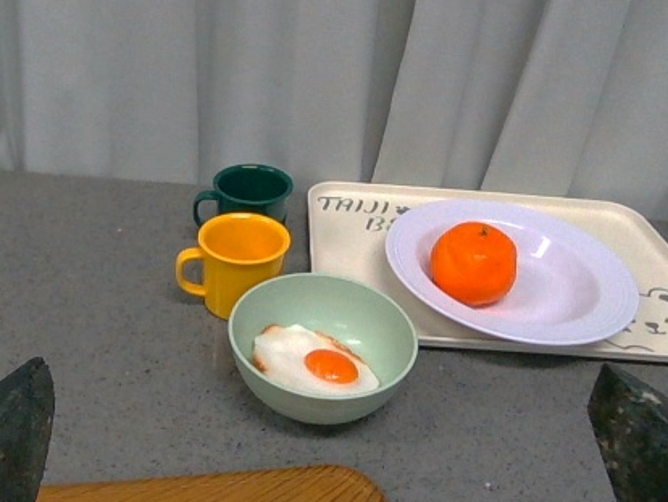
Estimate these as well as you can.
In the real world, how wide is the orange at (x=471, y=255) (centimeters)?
7.1 cm
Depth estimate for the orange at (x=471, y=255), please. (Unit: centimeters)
55.4 cm
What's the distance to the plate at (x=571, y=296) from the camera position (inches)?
23.8 in
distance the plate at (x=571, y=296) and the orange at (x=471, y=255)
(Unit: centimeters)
12.9 cm
